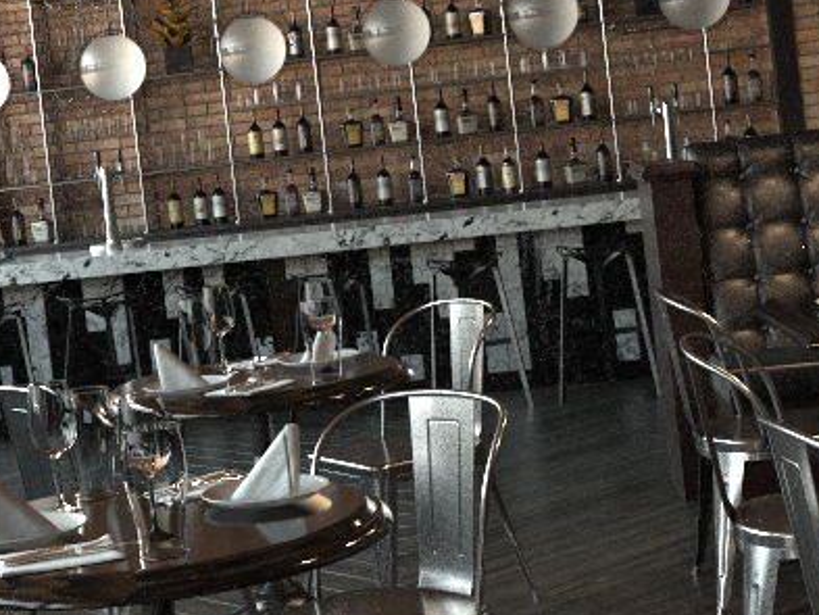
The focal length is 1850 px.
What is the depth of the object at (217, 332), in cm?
520.4
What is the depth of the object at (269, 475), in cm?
333.6
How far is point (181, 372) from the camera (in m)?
4.861
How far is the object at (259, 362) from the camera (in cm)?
532.6
